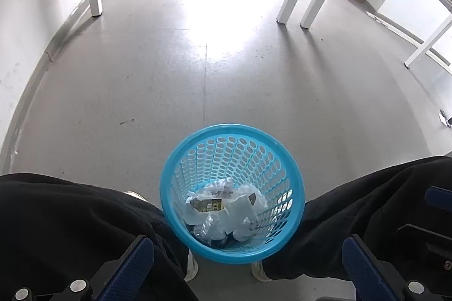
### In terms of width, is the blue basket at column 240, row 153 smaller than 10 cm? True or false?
false

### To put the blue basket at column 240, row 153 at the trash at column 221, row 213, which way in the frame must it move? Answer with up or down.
down

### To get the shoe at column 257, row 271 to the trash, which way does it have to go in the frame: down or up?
up

